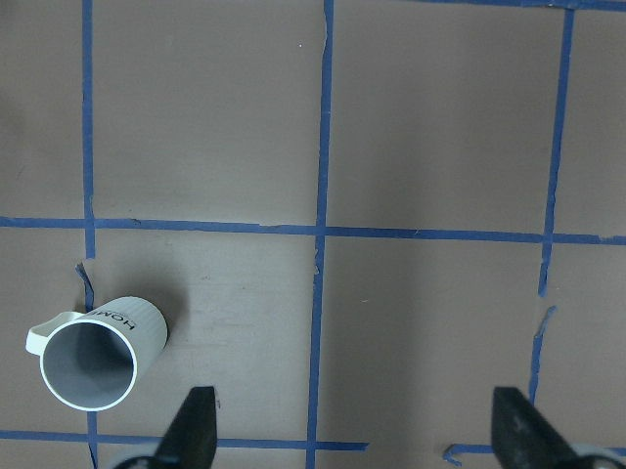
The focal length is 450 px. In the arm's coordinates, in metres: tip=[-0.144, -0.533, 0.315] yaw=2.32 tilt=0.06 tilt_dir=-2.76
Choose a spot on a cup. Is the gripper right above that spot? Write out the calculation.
Cup: at (94, 354)
Spot straight below the gripper: (323, 272)
Offset right in the picture: about -0.236 m
Offset up in the picture: about -0.077 m
Picture right, in the arm's axes = (cos(yaw), sin(yaw)) = (cos(2.32), sin(2.32)) = (-0.681, 0.732)
Picture up, in the arm's axes = (-sin(yaw), cos(yaw)) = (-0.732, -0.681)
Move = offset right * picture right + offset up * picture up = -0.236 * (-0.681, 0.732) + (-0.077) * (-0.732, -0.681) = (0.217, -0.120) m
Goal = tip + move = (-0.144, -0.533) + (0.217, -0.120) = (0.073, -0.653) m
Distance to move = sqrt(0.217^2 + (-0.120)^2) = 0.248 m
Lined up (within 0.02 m)? 0.248 >= 0.02, so no
